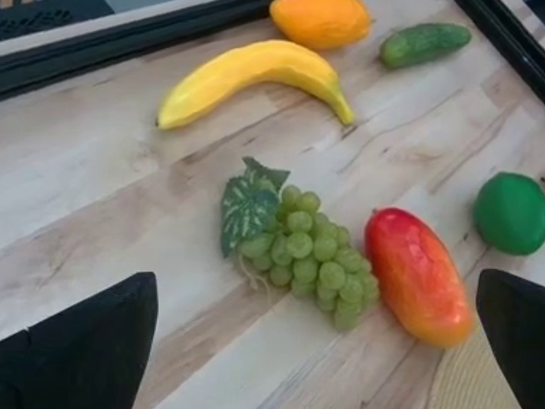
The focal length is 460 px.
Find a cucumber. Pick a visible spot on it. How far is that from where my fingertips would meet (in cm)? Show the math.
Where the fingertips would meet: at (318, 293), depth ≈ 11.0 cm
Cucumber: at (423, 43), depth ≈ 52.2 cm
Ahead = object depth − fingertip depth = 52.2 − 11.0 = 41.2 cm
Right of the fingertips ≈ 15.9 cm
Down from the fingertips ≈ -21.4 cm
Straight-line distance = √(ahead² + right² + down²) = √(41.2² + 15.9² + (-21.4)²) = 49.1 cm
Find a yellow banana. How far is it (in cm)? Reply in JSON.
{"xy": [273, 60], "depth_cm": 40.2}
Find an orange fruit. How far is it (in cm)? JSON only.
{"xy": [320, 16], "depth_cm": 44.2}
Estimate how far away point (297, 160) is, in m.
0.408
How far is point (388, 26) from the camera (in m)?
0.565
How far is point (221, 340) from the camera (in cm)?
31.0
